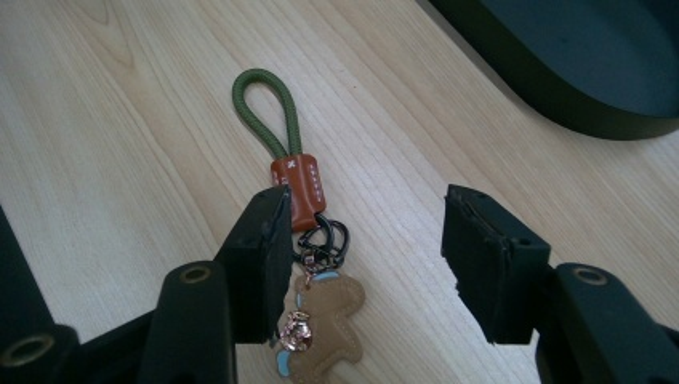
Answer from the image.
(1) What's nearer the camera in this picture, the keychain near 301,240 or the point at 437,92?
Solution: The keychain near 301,240.
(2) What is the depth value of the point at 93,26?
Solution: That's 225 millimeters.
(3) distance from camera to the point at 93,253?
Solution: Looks like 186 millimeters.
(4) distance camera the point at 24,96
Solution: Its depth is about 211 millimeters.
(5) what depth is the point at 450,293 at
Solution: I'd estimate 180 millimeters.
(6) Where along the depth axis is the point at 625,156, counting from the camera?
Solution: It's 201 millimeters away.
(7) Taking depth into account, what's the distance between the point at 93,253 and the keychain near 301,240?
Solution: Best guess: 113 millimeters.
